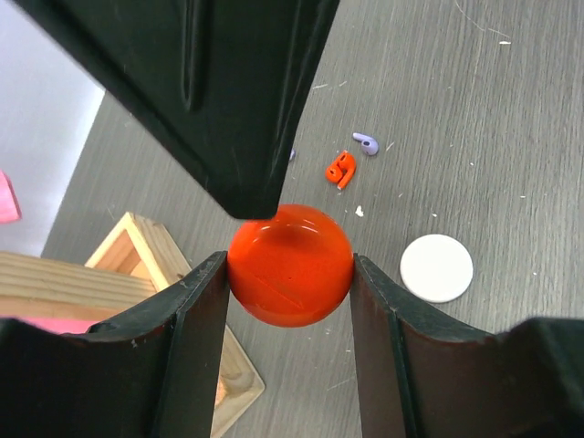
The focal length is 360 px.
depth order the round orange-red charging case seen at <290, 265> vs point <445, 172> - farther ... point <445, 172>
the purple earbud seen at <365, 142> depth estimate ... 0.32 m
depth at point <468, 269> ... 0.25 m
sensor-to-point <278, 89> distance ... 0.08 m
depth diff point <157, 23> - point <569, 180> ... -0.18 m
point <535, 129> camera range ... 0.26 m
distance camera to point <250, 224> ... 0.13 m
